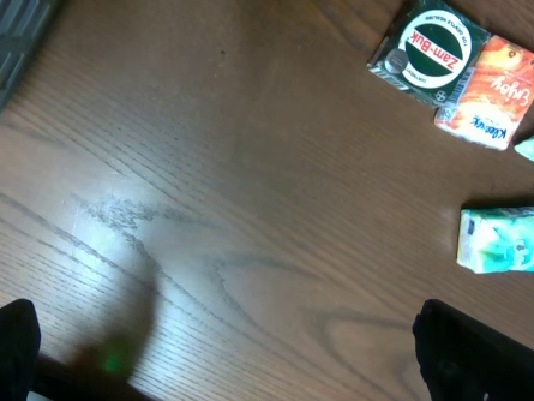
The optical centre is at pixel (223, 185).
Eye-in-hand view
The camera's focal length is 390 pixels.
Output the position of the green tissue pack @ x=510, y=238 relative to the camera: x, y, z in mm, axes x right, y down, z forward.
[237, 43, 319]

